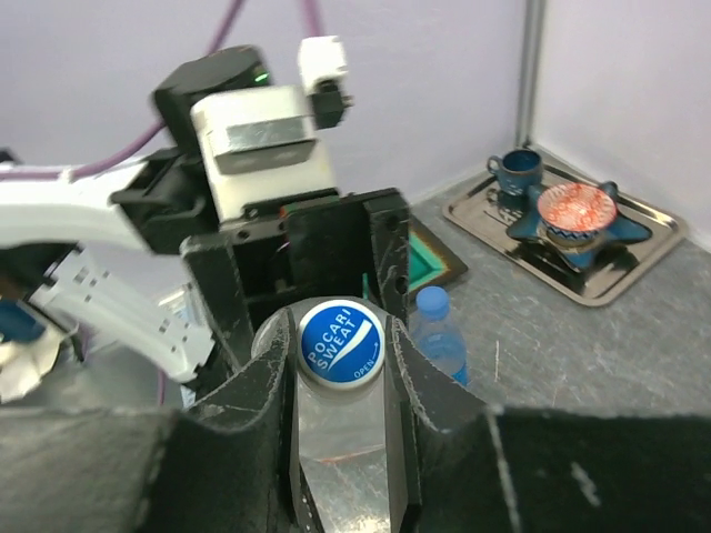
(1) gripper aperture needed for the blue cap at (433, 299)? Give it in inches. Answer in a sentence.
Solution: In reality, the blue cap at (433, 299) is 1.2 in wide.
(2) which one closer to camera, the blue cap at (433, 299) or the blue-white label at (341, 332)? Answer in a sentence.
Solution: Comparing the blue cap at (433, 299) and the blue-white label at (341, 332), the smaller distance from the camera belongs to the blue-white label.
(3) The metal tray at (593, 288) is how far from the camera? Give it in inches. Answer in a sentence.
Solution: The range from the camera to the metal tray at (593, 288) is 26.4 in.
